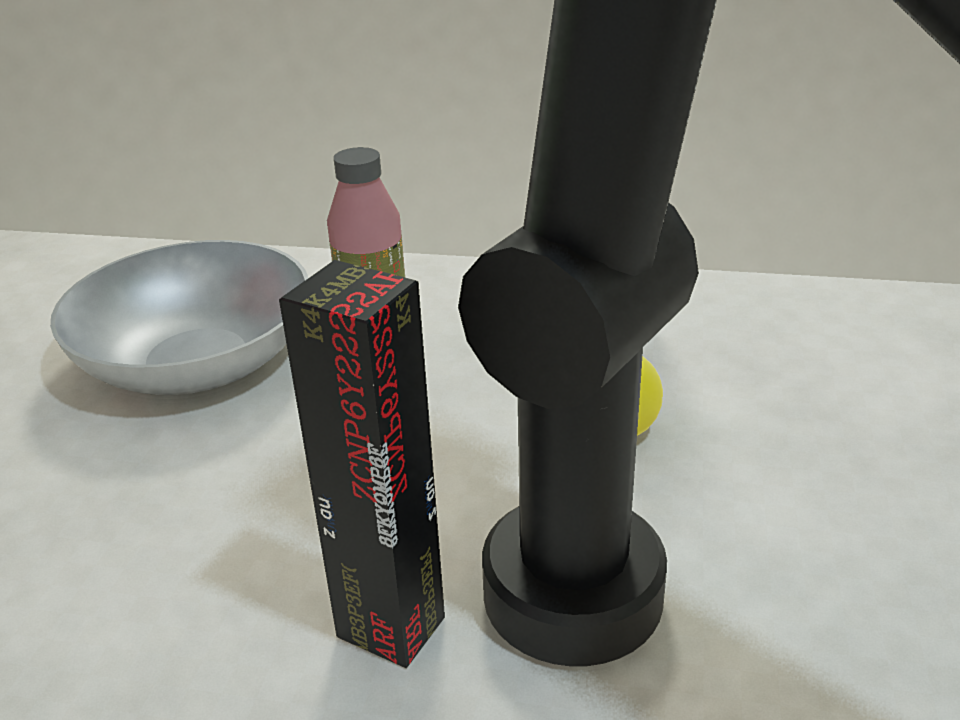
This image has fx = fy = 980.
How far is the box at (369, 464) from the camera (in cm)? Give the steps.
Physical size ≈ 5.4 cm
Endpoints: (308, 469), (432, 459)
Apparent size = sqrt((432 - 308)^2 + (469 - 459)^2) = 124 px
Distance from the camera = focal length * physical size / apparent size = 980 * 5.4 / 124 = 42.7 cm
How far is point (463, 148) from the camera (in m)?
2.64
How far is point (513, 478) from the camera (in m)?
0.59
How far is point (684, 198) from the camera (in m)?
2.33
